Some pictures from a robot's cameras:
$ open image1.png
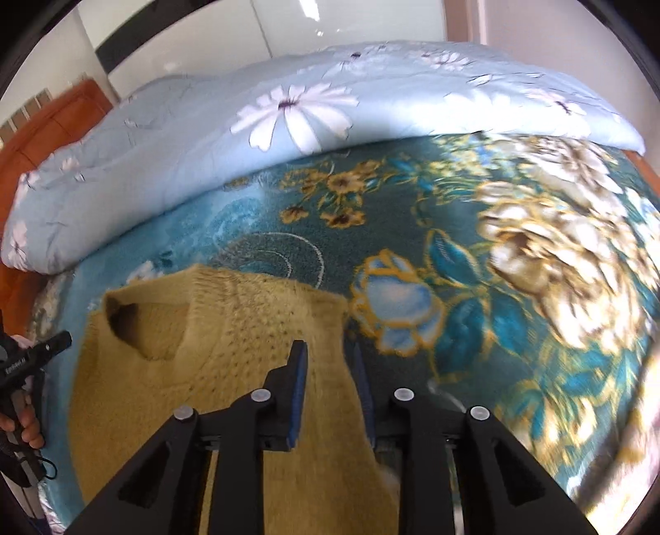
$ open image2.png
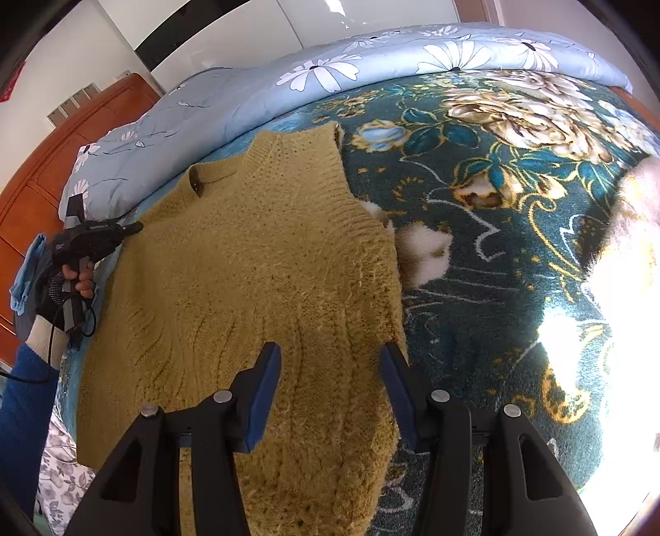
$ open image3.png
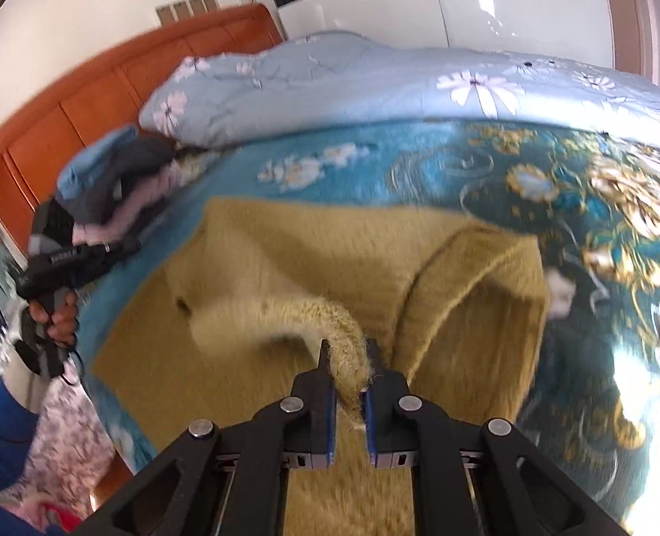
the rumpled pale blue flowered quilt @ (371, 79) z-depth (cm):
65.9
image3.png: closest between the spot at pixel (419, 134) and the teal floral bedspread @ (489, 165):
teal floral bedspread @ (489, 165)
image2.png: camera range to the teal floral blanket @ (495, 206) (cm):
14.4
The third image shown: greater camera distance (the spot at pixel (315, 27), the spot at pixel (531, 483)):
spot at pixel (315, 27)
